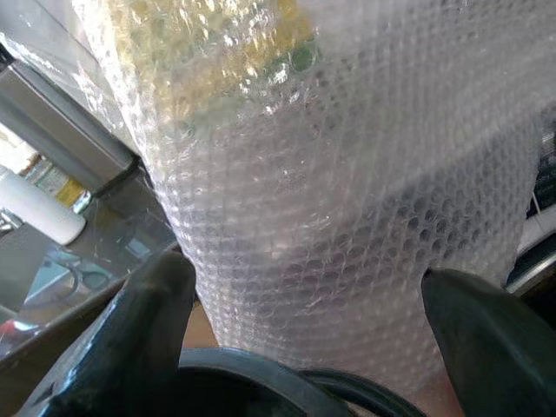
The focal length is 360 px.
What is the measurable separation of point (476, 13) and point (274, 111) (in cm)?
10.3

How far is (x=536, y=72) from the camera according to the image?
0.189 metres

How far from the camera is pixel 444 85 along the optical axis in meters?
0.154

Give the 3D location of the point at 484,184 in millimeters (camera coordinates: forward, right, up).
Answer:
(166, 96, 11)

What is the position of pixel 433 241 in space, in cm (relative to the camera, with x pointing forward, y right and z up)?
(15.5, 6.7, -1.5)

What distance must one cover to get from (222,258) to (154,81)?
0.252ft

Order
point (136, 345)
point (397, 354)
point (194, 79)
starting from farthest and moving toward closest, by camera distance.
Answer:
point (397, 354), point (194, 79), point (136, 345)

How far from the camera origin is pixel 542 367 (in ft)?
0.198

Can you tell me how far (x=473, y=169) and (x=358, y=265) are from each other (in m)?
0.070

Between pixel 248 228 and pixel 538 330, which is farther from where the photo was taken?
pixel 248 228

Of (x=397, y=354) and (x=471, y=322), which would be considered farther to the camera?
(x=397, y=354)

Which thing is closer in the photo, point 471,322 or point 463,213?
point 471,322

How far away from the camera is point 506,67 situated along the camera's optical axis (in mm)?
177

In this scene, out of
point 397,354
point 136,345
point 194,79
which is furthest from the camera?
point 397,354

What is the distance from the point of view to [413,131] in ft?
0.467

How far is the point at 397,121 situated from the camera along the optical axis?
5.46 inches

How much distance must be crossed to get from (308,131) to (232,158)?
0.030 meters

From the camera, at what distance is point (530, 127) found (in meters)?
0.194

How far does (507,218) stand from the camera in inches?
7.06

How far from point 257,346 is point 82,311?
314 mm

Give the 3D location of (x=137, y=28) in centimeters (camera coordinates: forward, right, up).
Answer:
(11.7, -4.8, 6.0)

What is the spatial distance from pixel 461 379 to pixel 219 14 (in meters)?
0.128

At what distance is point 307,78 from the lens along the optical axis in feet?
0.412
